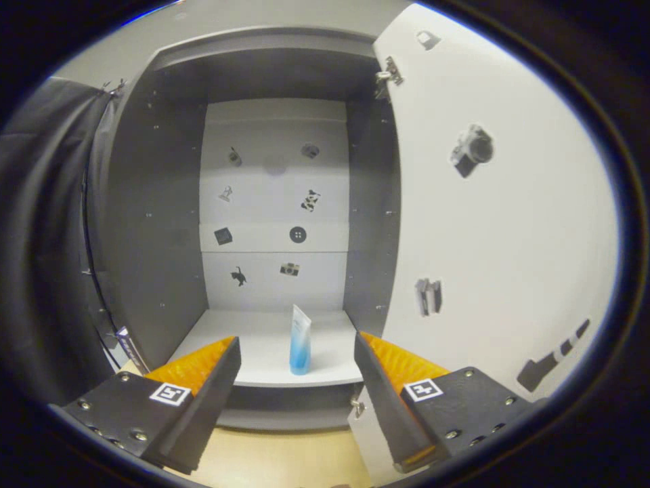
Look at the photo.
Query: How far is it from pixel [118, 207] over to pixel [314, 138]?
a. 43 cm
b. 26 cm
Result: a
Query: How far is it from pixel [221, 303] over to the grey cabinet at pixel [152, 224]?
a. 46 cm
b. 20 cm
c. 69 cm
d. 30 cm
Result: d
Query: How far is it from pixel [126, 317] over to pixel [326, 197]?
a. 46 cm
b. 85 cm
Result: a
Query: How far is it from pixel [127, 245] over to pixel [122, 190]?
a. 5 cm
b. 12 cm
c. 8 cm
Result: c
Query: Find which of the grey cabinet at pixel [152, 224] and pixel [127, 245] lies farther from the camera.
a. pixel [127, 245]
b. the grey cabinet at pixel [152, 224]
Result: b
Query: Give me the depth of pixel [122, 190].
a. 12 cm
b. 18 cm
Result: b
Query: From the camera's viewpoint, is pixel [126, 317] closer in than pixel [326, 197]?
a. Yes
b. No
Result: a
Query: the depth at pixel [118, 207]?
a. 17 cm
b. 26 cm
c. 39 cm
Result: a
